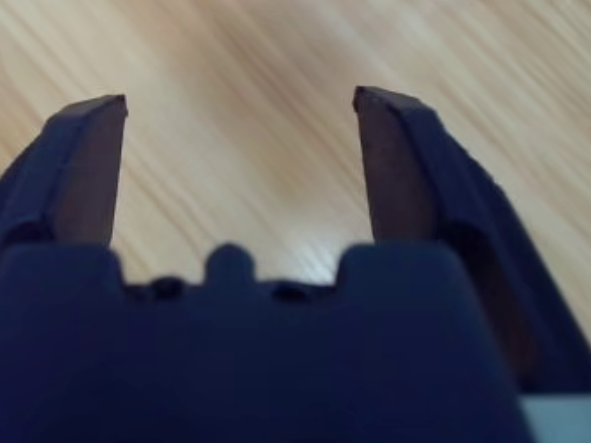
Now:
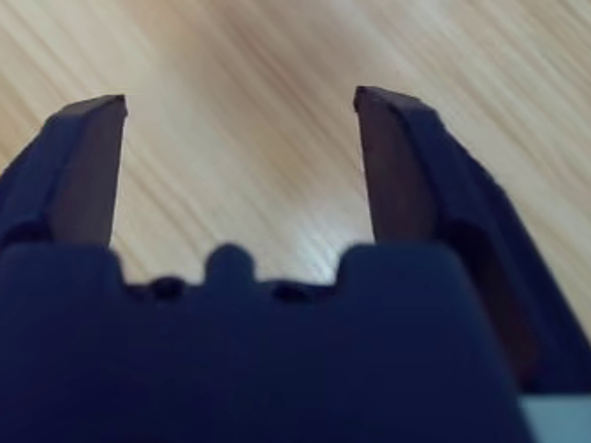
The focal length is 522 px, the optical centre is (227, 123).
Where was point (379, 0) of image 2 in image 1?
[365, 13]
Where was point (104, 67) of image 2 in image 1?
[107, 73]
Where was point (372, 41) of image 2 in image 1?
[359, 51]
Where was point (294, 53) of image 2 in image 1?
[286, 62]
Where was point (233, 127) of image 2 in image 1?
[229, 131]
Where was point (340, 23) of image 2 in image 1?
[329, 34]
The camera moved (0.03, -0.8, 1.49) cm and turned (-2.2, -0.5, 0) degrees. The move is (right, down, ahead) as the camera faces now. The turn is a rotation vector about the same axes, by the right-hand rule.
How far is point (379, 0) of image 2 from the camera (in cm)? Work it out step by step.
Same point in image 1: (365, 13)
Lens distortion: small
With the camera's turn undone = (365, 13) rotated by (2.2, 0.5, 0) degrees = (371, -8)
Parallax in x = 371 - 379 = -8 px, too small to triangulate
Depth by eye ≈ 25.2 cm
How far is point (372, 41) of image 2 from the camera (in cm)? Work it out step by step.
Same point in image 1: (359, 51)
Lens distortion: small
With the camera's turn undone = (359, 51) rotated by (2.2, 0.5, 0) degrees = (365, 30)
Parallax in y = 30 - 41 = -11 px
Pixels from centre = 30 - 123 = -93 px
Depth = (focal length · move down - pixels from centre · move ahead) / parallax = (522 · (-0.8) - (-93) · 1.49) / (-11) = (-417.6 - (-138.57)) / (-11) = -279.03 / (-11) = 25.4 cm
